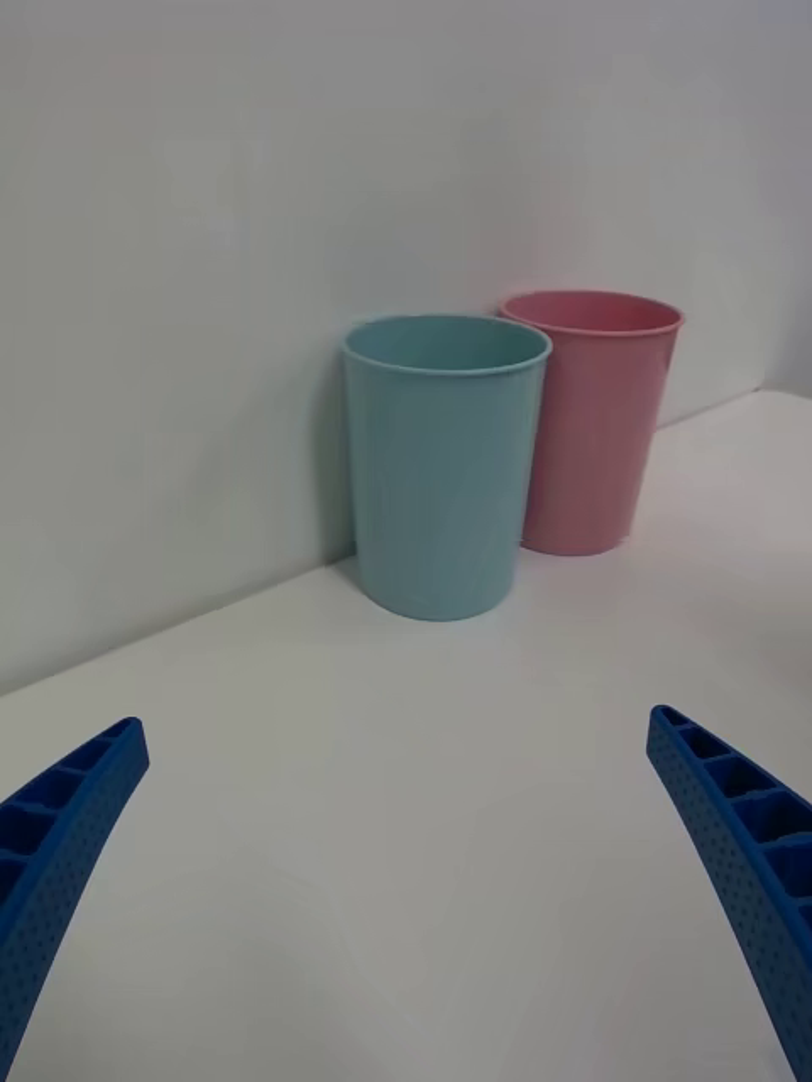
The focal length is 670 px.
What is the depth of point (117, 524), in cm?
50.8
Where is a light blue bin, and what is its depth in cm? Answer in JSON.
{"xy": [445, 464], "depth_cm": 49.6}
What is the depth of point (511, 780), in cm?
43.0
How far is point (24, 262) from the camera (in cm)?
40.4
